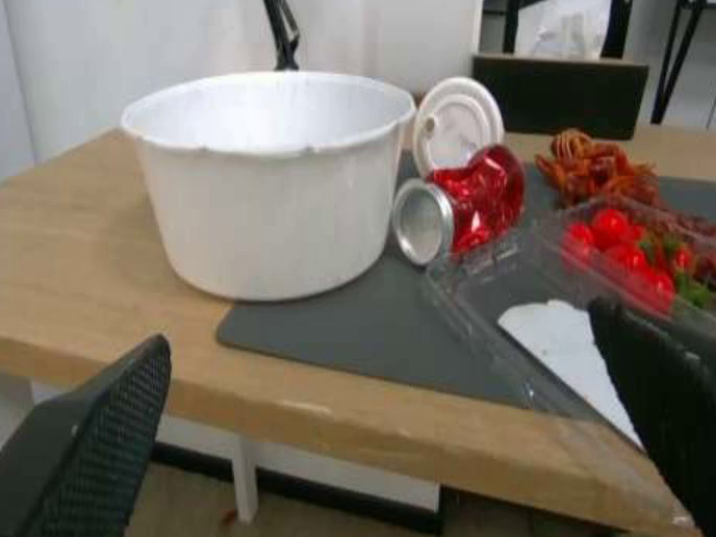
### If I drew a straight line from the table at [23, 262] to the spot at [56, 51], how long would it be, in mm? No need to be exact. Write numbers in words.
seven hundred sixty-three millimetres

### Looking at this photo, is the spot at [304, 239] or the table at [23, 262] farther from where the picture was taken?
the table at [23, 262]

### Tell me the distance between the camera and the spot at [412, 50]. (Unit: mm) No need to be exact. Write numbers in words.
eight hundred thirty-two millimetres

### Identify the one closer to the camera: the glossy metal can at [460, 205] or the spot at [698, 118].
the glossy metal can at [460, 205]

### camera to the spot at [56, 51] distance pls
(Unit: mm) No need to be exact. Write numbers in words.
one thousand eighteen millimetres

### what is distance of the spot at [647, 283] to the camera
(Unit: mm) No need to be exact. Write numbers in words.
three hundred thirty-three millimetres

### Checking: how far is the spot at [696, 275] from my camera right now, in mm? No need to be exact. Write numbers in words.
three hundred seventy-eight millimetres

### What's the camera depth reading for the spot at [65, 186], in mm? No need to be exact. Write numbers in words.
five hundred fifty-four millimetres

